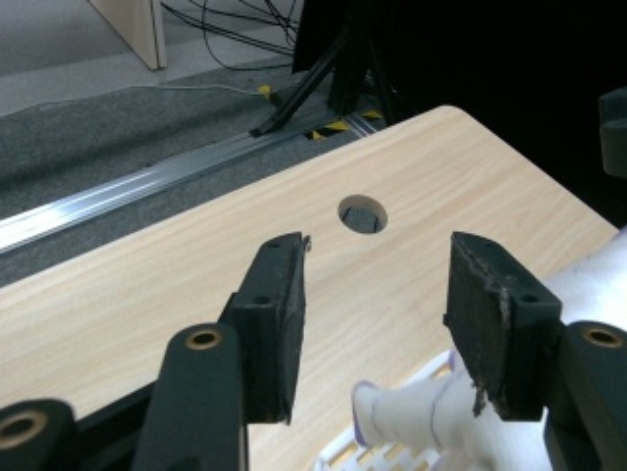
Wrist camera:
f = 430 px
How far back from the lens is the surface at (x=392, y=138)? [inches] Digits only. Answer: 19
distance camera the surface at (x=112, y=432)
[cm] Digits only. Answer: 6
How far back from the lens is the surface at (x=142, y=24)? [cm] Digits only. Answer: 144
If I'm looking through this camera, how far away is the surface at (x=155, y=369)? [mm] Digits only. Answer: 289
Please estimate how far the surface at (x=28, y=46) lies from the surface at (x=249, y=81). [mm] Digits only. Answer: 721
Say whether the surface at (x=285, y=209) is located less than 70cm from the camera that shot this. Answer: Yes.
